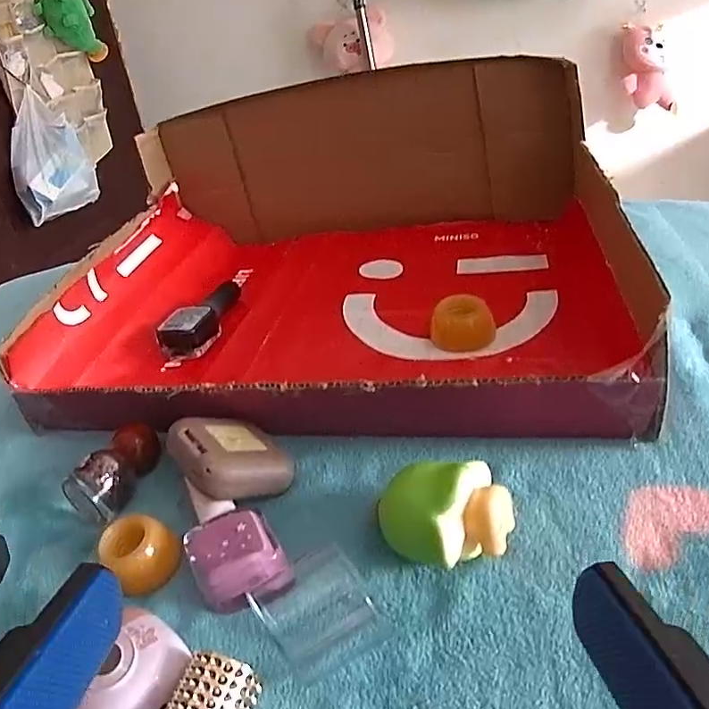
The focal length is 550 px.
required jaw opening for the green toy at (445, 514) = 2 inches
